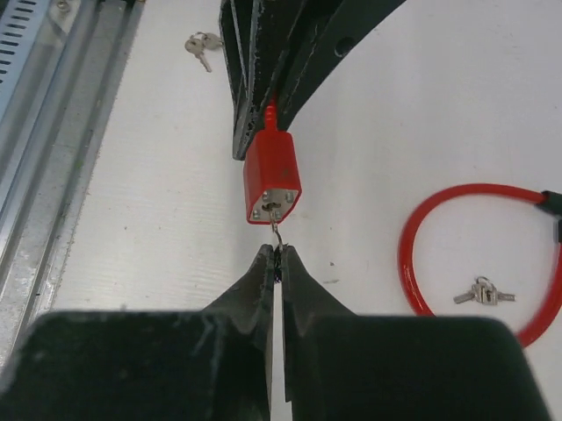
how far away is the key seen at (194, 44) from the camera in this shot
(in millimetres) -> Depth: 371 millimetres.
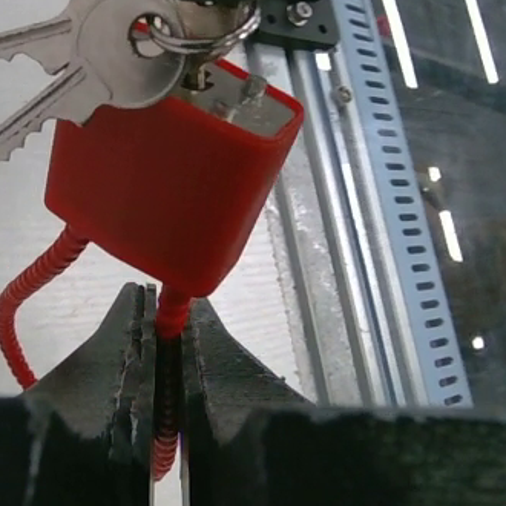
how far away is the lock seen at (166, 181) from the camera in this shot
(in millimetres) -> Depth: 76 millimetres.
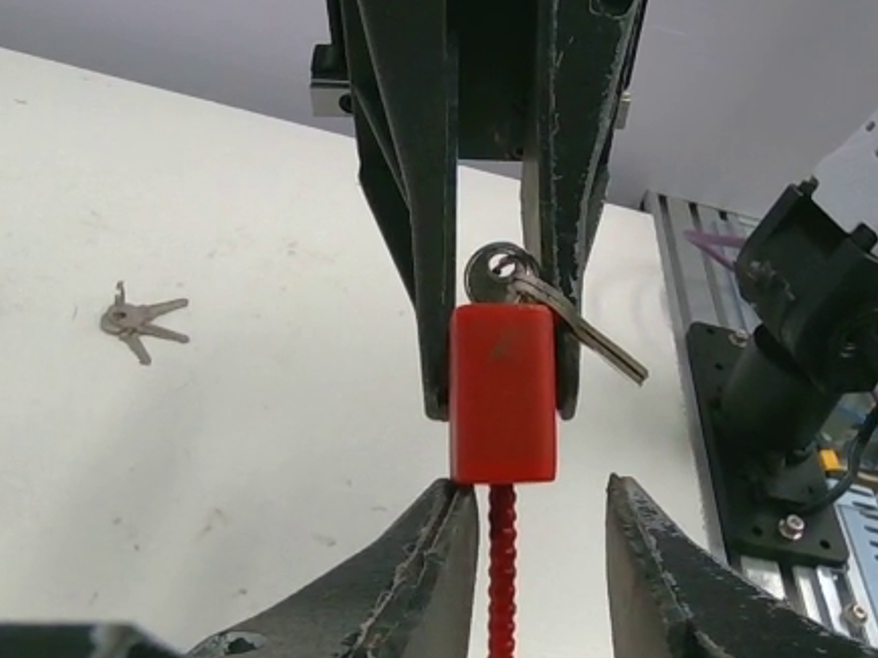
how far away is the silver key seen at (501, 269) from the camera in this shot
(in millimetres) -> Depth: 148 millimetres.
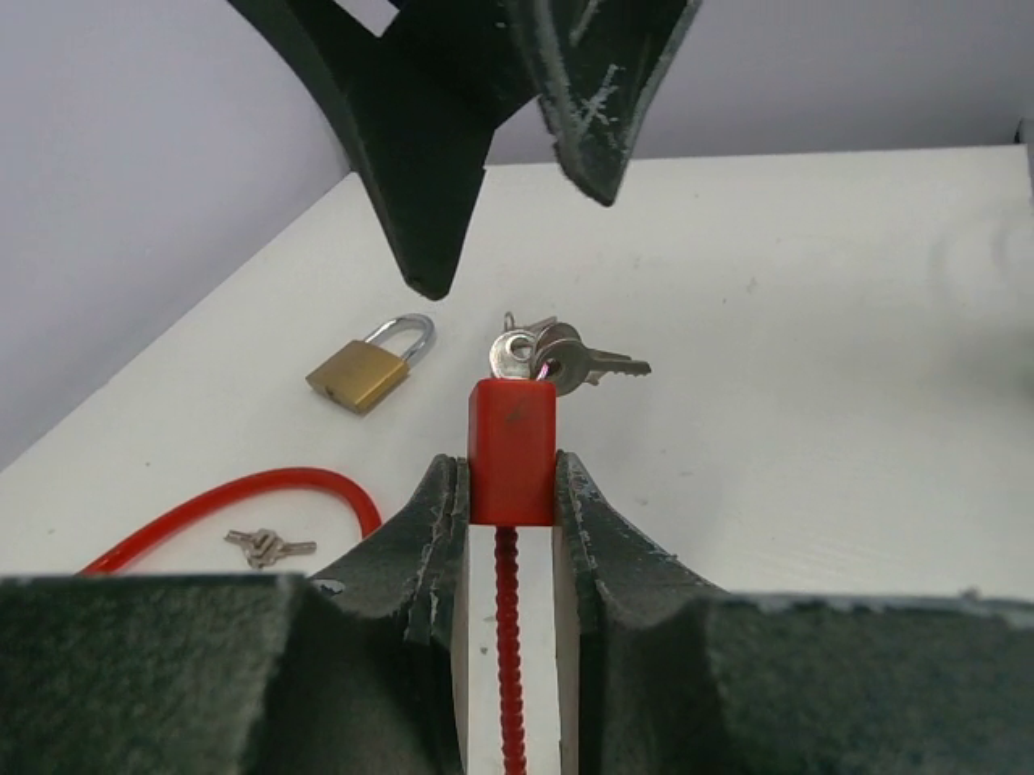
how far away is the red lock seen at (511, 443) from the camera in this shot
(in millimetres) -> Depth: 130 millimetres.
